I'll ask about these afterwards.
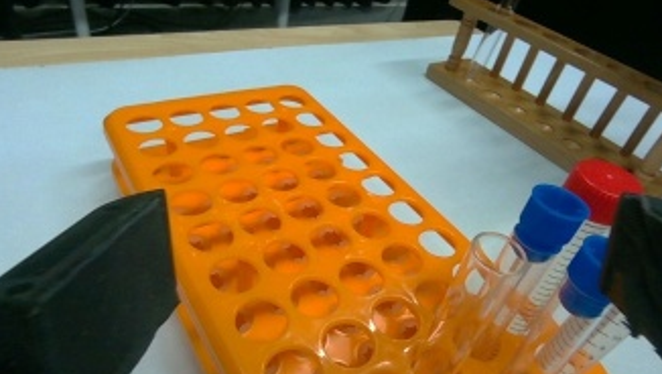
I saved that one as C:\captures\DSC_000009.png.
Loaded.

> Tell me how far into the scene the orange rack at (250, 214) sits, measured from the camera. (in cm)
19.7 cm
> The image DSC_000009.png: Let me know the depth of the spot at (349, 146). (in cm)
25.1 cm
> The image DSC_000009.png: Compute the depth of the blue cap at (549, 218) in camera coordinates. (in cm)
11.8 cm
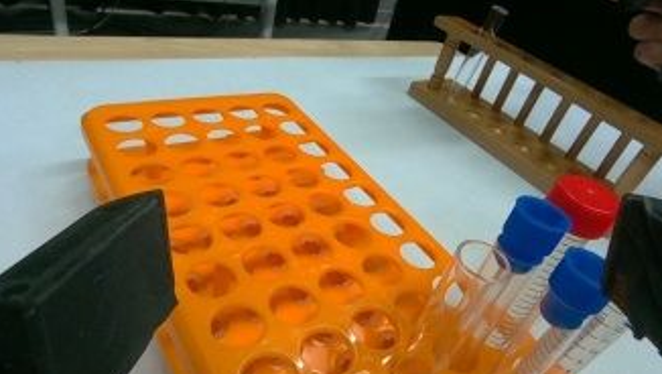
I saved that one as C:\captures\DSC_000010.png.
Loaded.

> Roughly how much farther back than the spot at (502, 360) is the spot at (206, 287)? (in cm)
2.6 cm
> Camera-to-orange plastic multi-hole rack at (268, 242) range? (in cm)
18.6 cm
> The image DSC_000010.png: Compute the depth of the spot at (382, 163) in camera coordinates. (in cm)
35.2 cm
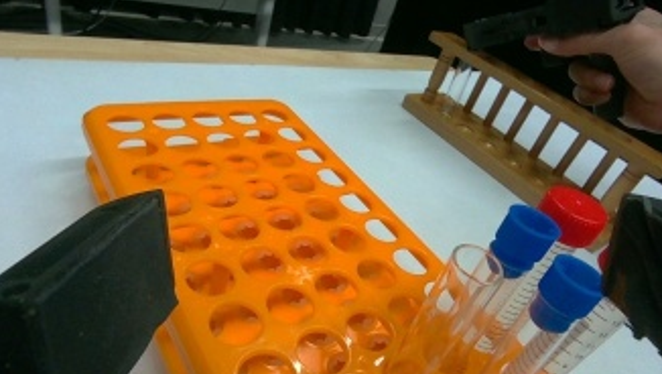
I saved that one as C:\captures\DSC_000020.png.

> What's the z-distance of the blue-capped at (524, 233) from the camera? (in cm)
12.5 cm
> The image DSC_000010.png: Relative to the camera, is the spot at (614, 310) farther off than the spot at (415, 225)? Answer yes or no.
No
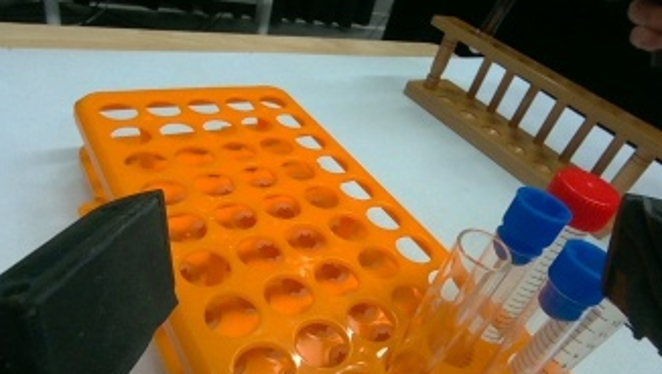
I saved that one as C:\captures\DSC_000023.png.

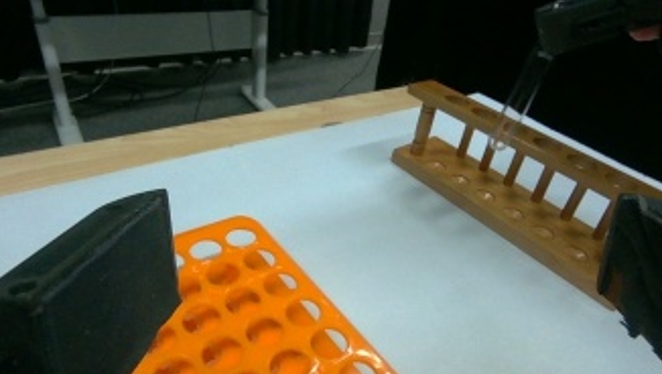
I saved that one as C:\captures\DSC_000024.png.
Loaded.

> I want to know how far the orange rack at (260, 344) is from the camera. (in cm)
21.2 cm
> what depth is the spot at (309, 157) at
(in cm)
44.9 cm
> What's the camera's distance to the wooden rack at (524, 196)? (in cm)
40.8 cm
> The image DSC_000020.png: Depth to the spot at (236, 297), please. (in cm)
16.3 cm
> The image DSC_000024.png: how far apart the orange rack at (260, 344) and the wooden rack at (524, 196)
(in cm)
29.9 cm
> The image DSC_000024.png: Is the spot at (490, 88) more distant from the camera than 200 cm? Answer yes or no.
No
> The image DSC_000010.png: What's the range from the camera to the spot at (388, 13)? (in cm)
279.9 cm
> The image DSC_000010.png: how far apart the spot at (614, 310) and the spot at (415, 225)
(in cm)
10.2 cm
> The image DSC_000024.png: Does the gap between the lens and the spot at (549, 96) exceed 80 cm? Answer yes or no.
Yes
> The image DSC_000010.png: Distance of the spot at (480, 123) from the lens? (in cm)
42.3 cm
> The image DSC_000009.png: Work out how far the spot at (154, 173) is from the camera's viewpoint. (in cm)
20.8 cm
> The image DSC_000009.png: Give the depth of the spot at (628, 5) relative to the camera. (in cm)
93.4 cm
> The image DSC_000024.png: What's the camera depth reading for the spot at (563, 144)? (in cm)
34.3 cm
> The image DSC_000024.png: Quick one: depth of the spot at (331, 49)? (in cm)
266.5 cm
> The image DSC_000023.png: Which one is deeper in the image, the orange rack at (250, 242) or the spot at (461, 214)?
The spot at (461, 214)
